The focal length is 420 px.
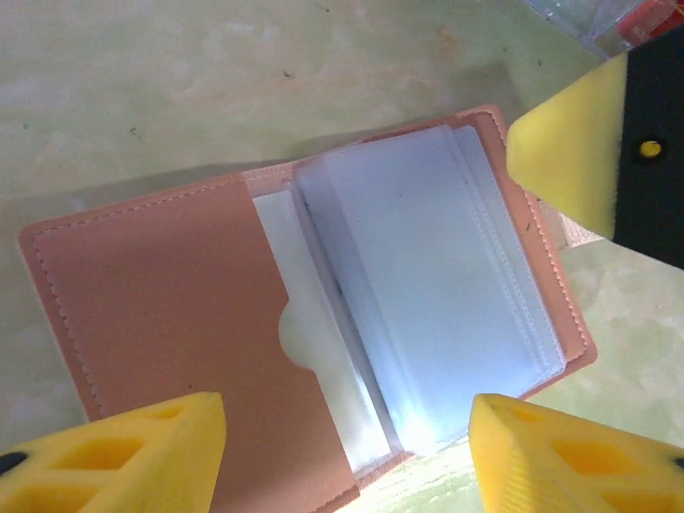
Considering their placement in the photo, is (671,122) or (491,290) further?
(491,290)

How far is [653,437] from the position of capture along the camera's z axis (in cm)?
16.8

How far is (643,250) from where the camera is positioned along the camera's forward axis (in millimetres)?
84

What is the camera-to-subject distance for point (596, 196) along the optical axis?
0.088 metres

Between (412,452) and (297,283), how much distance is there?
0.069 m

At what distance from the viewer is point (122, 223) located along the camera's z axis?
121 millimetres

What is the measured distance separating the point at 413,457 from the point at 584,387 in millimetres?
75

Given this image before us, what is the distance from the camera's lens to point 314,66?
0.481ft

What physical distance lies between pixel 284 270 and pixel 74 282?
6.0 cm

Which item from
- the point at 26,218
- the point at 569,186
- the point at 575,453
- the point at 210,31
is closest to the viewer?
the point at 575,453

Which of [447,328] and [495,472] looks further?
[447,328]

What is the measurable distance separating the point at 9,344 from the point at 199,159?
0.242 feet

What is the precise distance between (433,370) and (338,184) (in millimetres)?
68

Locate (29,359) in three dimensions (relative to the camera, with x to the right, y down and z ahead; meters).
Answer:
(-0.086, 0.029, 0.115)

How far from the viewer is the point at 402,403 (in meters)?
0.135

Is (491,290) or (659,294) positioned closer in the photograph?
(491,290)

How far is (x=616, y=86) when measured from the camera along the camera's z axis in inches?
3.16

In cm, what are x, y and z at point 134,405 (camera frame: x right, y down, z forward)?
(-5.8, 4.1, 11.6)

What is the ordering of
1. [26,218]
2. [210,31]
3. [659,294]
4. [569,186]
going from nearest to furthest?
[569,186]
[26,218]
[210,31]
[659,294]

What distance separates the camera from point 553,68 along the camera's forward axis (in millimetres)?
175

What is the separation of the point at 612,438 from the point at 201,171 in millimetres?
123

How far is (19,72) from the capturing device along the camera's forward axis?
12.2cm

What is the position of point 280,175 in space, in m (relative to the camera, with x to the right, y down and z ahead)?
(-0.020, -0.027, 0.139)
